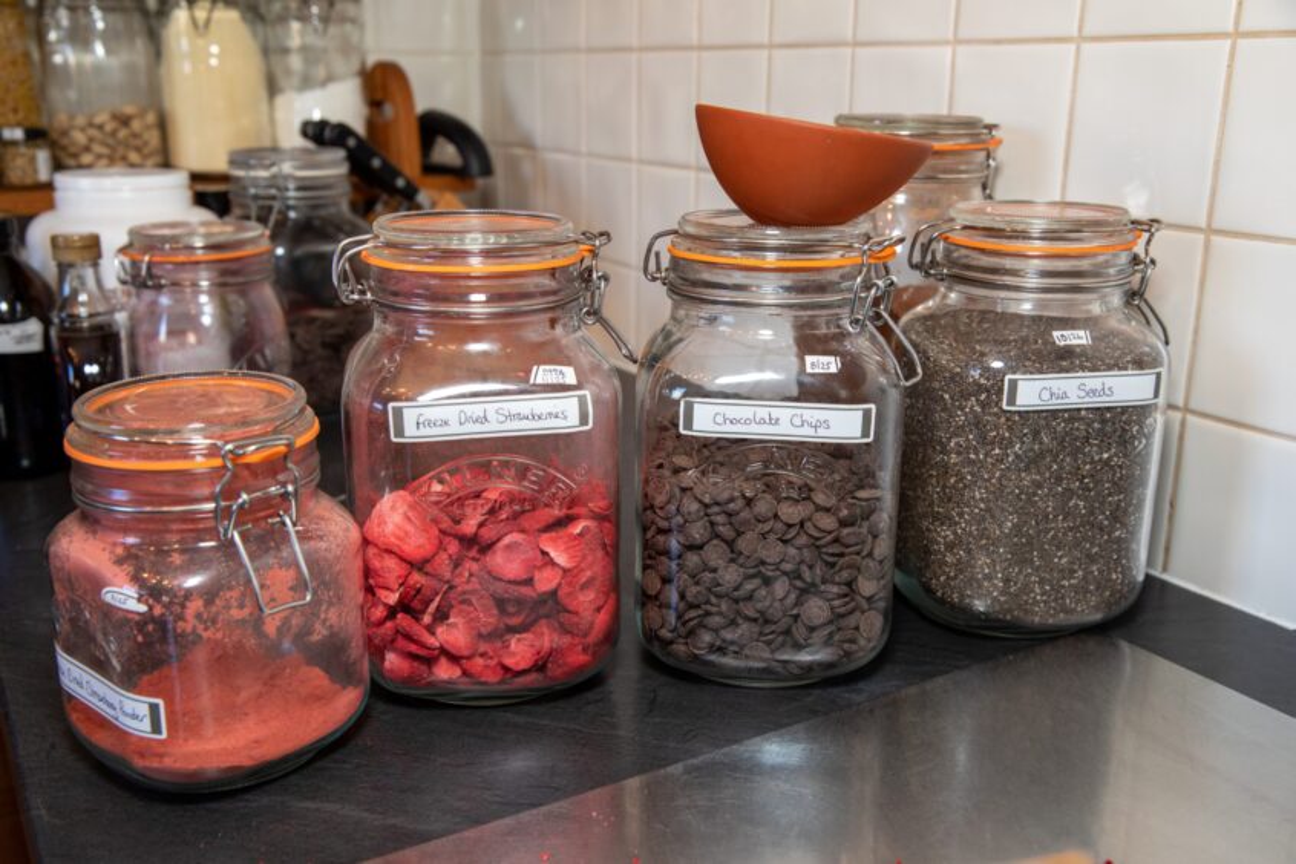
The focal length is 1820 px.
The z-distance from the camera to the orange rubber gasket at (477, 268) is 86.9cm.
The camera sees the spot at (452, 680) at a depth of 90.0cm.
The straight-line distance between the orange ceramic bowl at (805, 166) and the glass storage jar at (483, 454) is 21.5cm.
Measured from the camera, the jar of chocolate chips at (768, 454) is 90.2cm away.
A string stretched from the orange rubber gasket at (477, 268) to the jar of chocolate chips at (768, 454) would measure 17.0cm.
